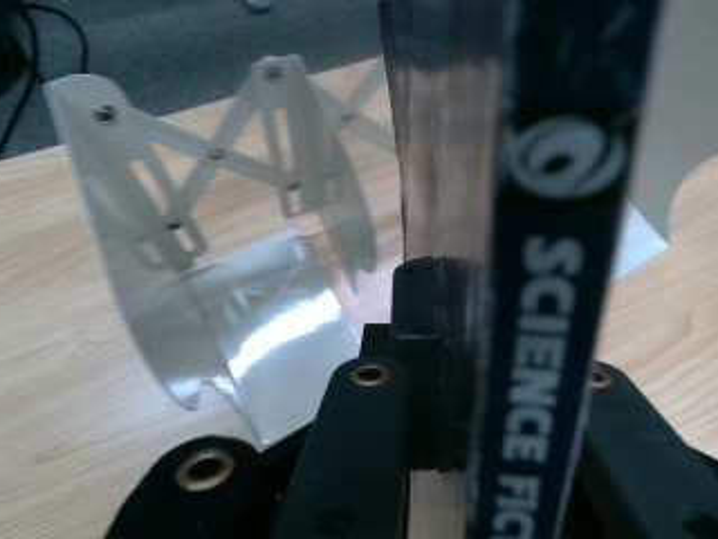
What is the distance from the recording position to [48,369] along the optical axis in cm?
33.1

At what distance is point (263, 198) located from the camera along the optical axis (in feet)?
1.268

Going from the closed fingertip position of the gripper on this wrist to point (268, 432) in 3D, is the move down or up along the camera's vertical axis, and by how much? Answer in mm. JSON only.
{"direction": "down", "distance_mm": 94}

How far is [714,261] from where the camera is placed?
1.192ft

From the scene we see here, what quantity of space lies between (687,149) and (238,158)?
0.983 feet

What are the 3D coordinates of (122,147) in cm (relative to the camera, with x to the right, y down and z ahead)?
(-11.4, -5.9, 24.7)

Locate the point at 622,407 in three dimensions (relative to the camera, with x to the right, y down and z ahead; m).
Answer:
(0.037, 0.020, 0.066)

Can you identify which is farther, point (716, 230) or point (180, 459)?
point (716, 230)

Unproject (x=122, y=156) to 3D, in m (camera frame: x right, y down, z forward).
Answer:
(-0.116, -0.056, 0.251)

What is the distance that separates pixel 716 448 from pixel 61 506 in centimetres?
40.9

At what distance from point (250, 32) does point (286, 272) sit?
124.1 centimetres

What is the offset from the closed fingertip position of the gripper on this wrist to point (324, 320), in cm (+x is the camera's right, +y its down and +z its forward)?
(-4.4, 2.7, 23.0)

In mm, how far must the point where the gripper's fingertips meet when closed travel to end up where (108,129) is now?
197

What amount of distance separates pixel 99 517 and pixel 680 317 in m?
0.407

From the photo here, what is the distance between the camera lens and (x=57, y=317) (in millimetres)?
346

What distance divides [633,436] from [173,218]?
296mm

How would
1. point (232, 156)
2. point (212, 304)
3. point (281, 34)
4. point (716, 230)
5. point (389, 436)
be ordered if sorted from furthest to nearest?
point (281, 34) > point (716, 230) > point (212, 304) > point (232, 156) > point (389, 436)

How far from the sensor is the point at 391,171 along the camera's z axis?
0.400 meters

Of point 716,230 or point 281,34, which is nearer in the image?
point 716,230

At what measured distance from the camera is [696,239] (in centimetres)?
37.2

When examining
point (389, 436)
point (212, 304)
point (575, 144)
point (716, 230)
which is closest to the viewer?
point (575, 144)

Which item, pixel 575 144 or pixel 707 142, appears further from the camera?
pixel 707 142

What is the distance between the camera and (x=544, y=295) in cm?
3.9

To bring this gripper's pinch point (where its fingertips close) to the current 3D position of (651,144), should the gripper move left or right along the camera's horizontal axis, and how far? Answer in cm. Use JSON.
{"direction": "right", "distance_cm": 19.8}

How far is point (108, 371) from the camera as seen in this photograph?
33.0 centimetres

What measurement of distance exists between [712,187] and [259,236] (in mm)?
384

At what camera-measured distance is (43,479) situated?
302 mm
